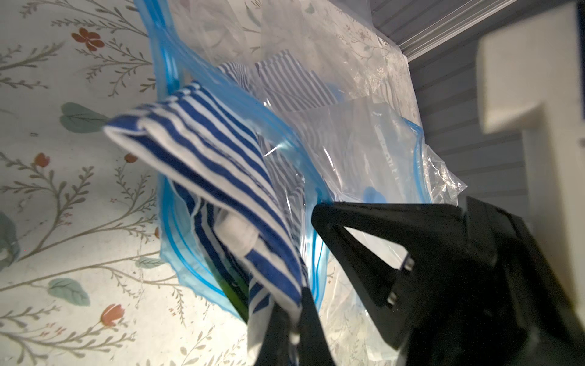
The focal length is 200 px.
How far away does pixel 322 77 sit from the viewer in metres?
0.303

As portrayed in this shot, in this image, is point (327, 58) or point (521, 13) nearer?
point (327, 58)

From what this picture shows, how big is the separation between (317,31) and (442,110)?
16.90 inches

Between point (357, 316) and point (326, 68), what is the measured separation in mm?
339

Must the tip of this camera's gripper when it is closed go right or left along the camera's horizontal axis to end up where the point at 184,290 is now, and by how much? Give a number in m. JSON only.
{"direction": "left", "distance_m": 0.083}

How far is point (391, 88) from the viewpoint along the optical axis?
17.58 inches

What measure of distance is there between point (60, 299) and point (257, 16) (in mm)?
288

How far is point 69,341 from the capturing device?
11.8 cm

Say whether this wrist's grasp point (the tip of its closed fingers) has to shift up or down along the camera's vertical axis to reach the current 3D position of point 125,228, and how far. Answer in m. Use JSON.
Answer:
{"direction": "up", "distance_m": 0.021}

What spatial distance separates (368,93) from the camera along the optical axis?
1.246ft

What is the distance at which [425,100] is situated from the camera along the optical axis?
1.864 ft

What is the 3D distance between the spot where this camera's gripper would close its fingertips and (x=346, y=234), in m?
0.054

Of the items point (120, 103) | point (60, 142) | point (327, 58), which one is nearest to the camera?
point (60, 142)

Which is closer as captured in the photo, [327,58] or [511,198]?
[327,58]

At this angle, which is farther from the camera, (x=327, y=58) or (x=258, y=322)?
(x=327, y=58)

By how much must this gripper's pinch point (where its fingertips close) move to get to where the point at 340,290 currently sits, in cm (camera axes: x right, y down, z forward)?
(6.4, 8.2, 17.4)

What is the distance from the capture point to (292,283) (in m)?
0.077

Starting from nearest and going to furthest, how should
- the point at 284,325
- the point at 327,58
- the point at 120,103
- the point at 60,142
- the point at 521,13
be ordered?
1. the point at 284,325
2. the point at 60,142
3. the point at 120,103
4. the point at 327,58
5. the point at 521,13

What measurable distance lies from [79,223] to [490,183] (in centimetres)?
69.8

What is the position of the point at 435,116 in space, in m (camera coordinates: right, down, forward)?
(0.388, -0.168, 0.556)

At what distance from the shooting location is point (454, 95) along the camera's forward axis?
20.50 inches

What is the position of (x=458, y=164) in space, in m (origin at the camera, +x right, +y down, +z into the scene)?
(0.427, -0.044, 0.527)

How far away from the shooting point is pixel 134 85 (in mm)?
154

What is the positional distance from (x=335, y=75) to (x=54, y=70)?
30.8 cm

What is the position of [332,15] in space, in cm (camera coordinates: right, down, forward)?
(6.9, -26.3, 34.5)

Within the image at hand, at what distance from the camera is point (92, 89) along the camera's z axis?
138 mm
